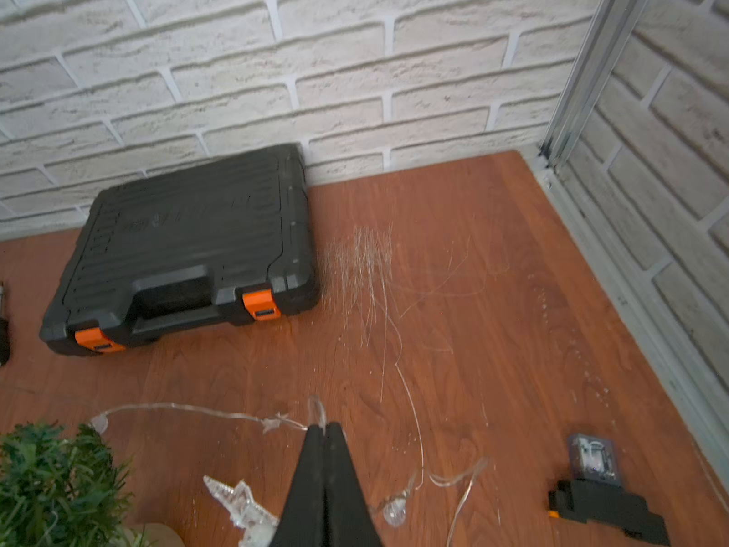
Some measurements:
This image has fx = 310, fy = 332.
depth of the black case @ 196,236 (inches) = 16.9
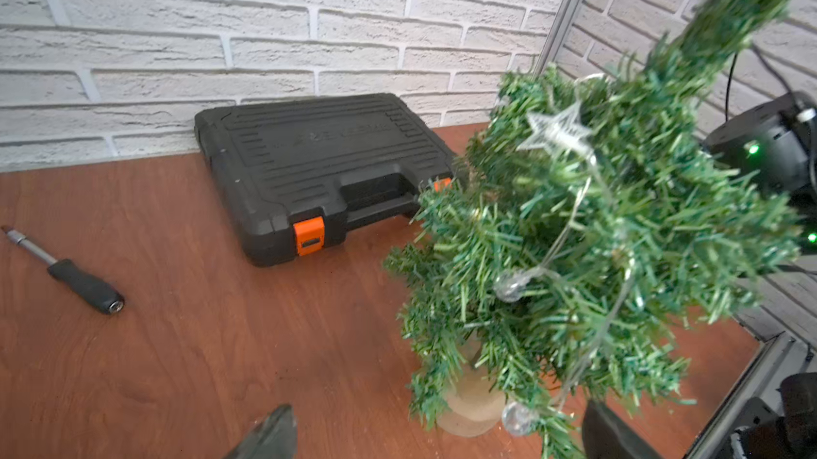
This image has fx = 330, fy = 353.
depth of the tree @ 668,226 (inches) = 5.9
